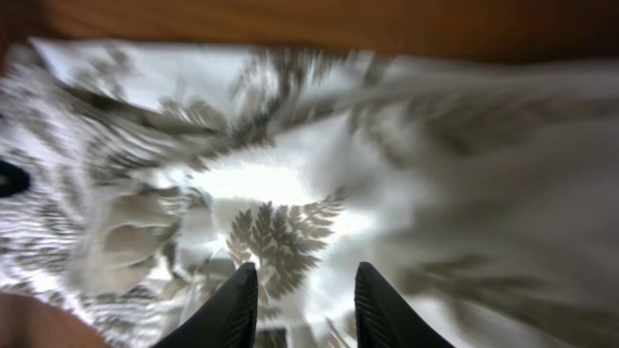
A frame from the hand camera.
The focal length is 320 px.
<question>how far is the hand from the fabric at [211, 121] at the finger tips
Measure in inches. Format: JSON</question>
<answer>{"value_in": 5.0}</answer>
